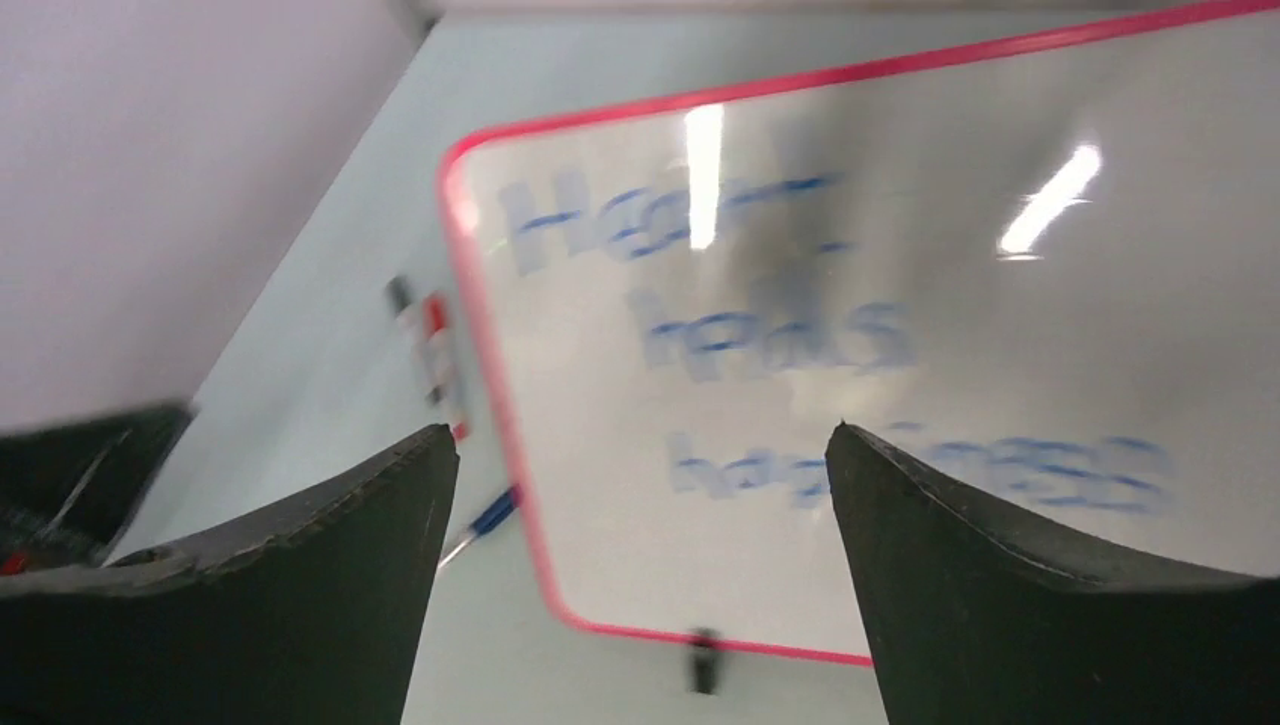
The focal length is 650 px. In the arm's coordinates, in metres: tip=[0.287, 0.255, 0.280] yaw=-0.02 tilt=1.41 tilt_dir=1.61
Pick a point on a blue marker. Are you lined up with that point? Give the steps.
Blue marker: at (500, 509)
Spot straight below the gripper: (793, 597)
Error right in the image ~ -0.203 m
Error up in the image ~ 0.078 m
Image right, in the arm's axes = (cos(yaw), sin(yaw)) = (cos(-0.02), sin(-0.02)) = (1.000, -0.020)
Image up, in the arm's axes = (-sin(yaw), cos(yaw)) = (0.020, 1.000)
Move = error right * image right + error up * image up = -0.203 * (1.000, -0.020) + 0.078 * (0.020, 1.000) = (-0.201, 0.082) m
Goal = tip + move = (0.287, 0.255) + (-0.201, 0.082) = (0.086, 0.337) m
Distance to move = sqrt((-0.201)**2 + 0.082**2) = 0.217 m
Lined up (within 0.02 m)? 0.217 >= 0.02, so no
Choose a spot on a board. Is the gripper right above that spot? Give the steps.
Board: at (935, 248)
Spot straight below the gripper: (793, 597)
Error right in the image ~ 0.085 m
Error up in the image ~ 0.101 m
Image right, in the arm's axes = (cos(yaw), sin(yaw)) = (cos(-0.02), sin(-0.02)) = (1.000, -0.020)
Image up, in the arm's axes = (-sin(yaw), cos(yaw)) = (0.020, 1.000)
Move = error right * image right + error up * image up = 0.085 * (1.000, -0.020) + 0.101 * (0.020, 1.000) = (0.087, 0.099) m
Goal = tip + move = (0.287, 0.255) + (0.087, 0.099) = (0.374, 0.354) m
Distance to move = sqrt(0.087**2 + 0.099**2) = 0.132 m
Lined up (within 0.02 m)? 0.132 >= 0.02, so no
